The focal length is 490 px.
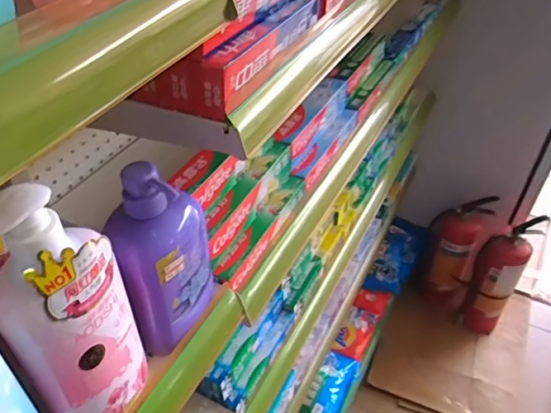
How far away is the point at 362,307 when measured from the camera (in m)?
1.713

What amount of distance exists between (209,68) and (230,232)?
215 millimetres

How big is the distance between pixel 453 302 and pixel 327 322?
791 millimetres

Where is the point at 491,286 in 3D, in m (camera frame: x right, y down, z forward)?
(0.707, 0.268, 1.690)

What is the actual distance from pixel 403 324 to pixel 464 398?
0.970ft

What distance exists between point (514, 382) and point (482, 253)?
444 mm

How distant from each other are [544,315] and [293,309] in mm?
1427

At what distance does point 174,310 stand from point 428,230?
1542 mm

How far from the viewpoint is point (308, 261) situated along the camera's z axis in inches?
36.08

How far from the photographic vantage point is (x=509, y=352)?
1.813 m

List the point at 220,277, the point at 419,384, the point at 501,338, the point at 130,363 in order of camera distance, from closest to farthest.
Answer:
1. the point at 130,363
2. the point at 220,277
3. the point at 419,384
4. the point at 501,338

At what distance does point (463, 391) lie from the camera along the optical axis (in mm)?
1652

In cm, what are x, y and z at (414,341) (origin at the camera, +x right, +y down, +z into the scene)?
(47.9, 47.7, 175.0)

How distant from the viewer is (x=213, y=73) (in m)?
0.383

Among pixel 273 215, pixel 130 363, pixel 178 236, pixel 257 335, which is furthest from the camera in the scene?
pixel 257 335

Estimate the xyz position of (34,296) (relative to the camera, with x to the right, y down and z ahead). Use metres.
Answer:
(-0.149, 0.056, 0.285)

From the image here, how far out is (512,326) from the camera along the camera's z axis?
187.7 cm

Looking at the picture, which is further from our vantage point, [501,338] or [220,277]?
[501,338]

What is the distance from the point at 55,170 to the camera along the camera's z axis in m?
0.704

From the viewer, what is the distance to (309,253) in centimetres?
91.8

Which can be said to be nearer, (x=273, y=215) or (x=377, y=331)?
(x=273, y=215)

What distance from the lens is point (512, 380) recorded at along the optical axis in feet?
5.604

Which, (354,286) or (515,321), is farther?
(515,321)
